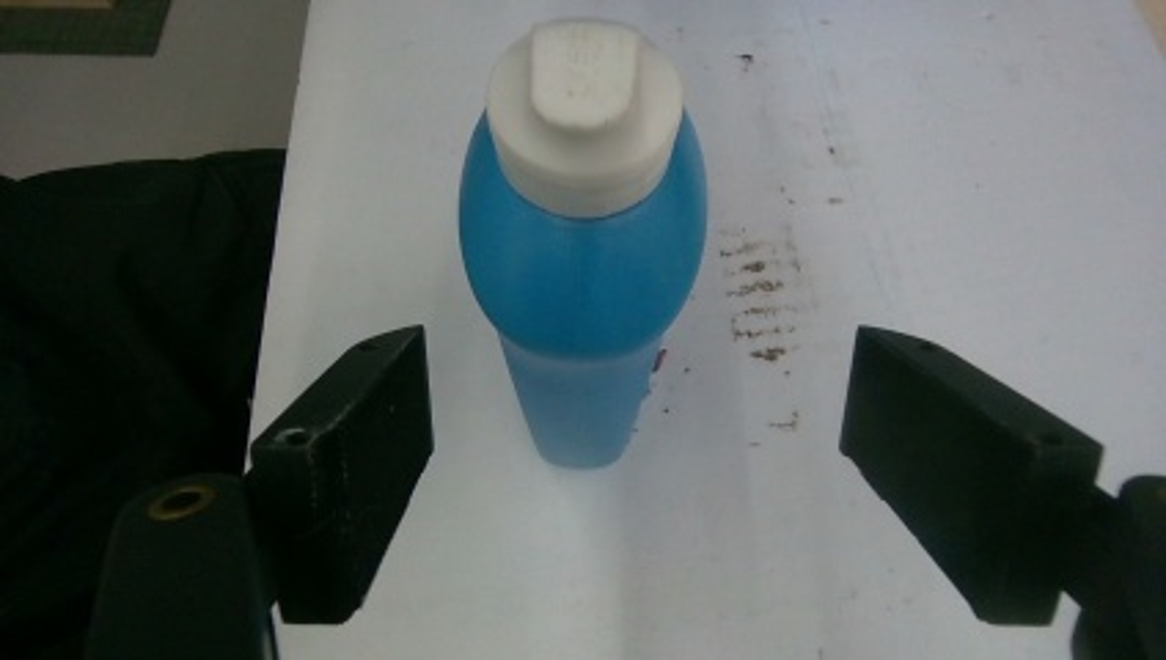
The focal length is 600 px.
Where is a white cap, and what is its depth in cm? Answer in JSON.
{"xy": [584, 103], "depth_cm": 8.6}
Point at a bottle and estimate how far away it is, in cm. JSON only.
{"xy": [581, 221], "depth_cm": 10.3}
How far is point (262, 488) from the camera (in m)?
0.067
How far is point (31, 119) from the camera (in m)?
1.145
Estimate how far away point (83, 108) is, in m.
1.155
